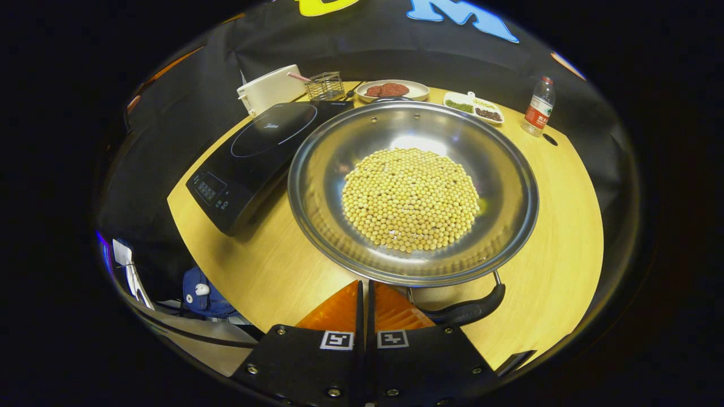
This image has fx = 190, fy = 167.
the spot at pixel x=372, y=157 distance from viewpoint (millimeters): 253
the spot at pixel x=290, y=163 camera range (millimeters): 239
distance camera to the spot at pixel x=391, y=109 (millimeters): 238
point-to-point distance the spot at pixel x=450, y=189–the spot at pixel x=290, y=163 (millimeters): 221
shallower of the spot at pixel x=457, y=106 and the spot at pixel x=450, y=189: spot at pixel x=450, y=189
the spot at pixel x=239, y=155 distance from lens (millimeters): 259
